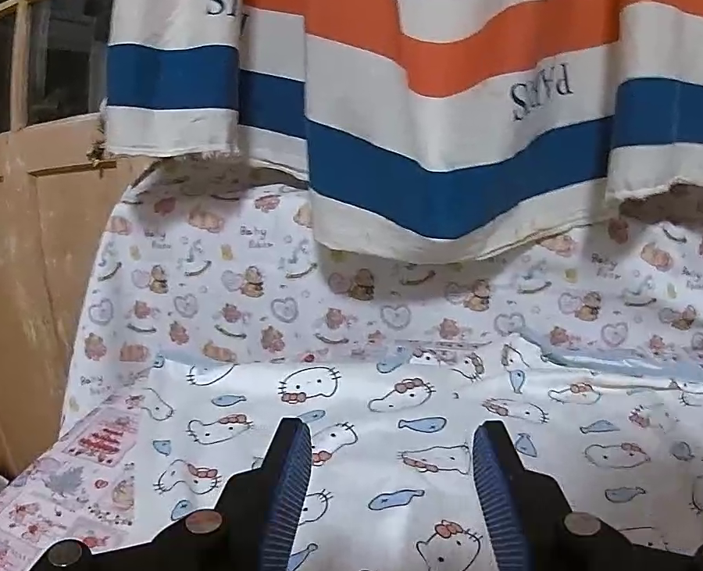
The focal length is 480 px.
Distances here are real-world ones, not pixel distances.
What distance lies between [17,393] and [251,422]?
0.916 meters

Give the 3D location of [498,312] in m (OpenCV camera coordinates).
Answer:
(0.164, 0.030, 0.519)

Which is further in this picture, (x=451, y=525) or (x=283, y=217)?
(x=283, y=217)

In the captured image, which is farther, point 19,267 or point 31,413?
point 31,413

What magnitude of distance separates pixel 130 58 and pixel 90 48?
0.431m

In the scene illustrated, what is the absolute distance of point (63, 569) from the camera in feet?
0.196

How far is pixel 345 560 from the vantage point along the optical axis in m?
0.224

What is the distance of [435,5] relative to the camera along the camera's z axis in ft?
1.403

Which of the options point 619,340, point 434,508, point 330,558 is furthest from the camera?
point 619,340

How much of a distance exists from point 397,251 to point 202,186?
0.267 m

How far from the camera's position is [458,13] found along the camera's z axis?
0.419 meters

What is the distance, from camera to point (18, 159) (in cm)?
75.1

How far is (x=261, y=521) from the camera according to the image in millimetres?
77

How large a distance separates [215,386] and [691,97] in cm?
54.6

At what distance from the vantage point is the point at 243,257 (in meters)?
0.542

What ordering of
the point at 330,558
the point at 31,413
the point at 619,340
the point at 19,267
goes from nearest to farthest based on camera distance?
the point at 330,558 → the point at 619,340 → the point at 19,267 → the point at 31,413

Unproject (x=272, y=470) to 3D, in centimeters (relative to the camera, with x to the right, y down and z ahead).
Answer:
(-1.7, 3.8, 9.3)

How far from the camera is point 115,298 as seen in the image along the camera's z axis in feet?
1.829

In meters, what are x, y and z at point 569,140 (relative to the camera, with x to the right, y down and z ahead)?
(0.224, -0.153, 0.447)

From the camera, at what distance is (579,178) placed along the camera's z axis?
0.456 metres

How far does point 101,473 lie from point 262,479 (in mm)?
273

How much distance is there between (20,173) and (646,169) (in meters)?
1.001
